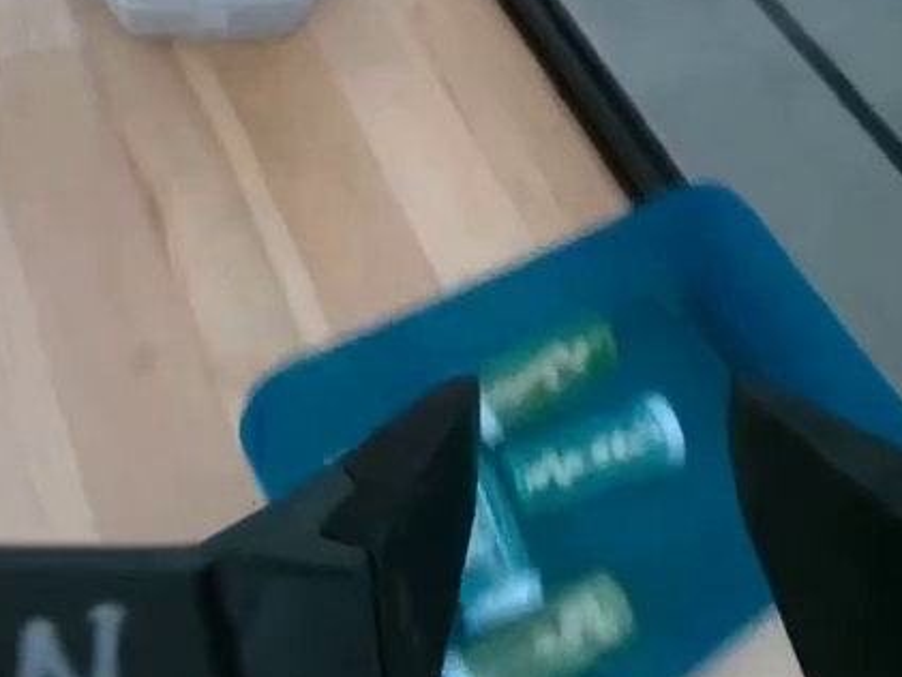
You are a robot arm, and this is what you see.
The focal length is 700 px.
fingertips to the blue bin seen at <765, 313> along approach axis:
0.148 m
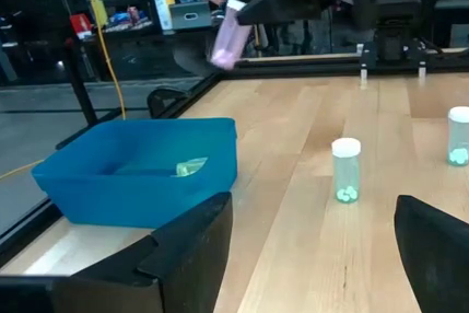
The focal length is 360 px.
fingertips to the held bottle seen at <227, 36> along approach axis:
0.250 m
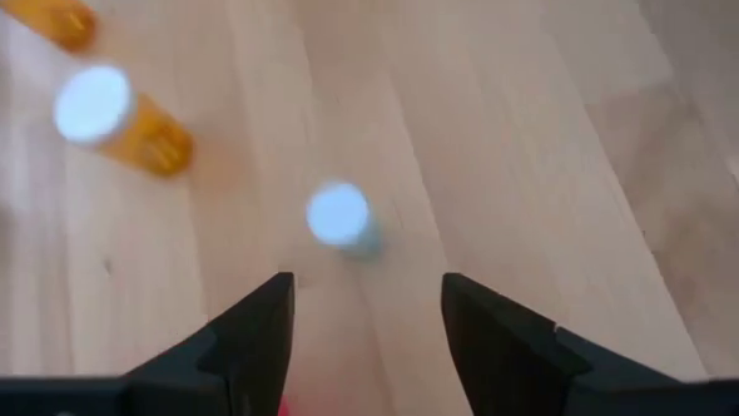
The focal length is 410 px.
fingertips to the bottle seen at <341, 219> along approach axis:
0.060 m
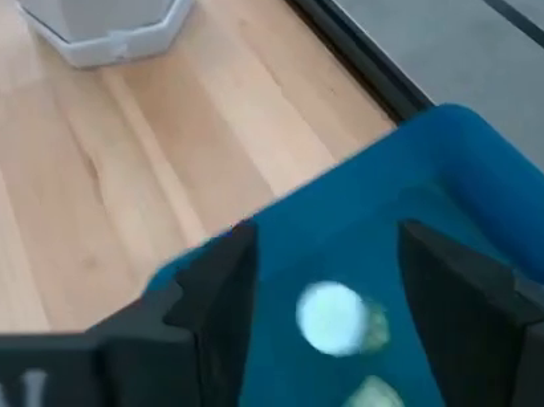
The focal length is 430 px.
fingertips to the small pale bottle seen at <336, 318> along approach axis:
0.090 m
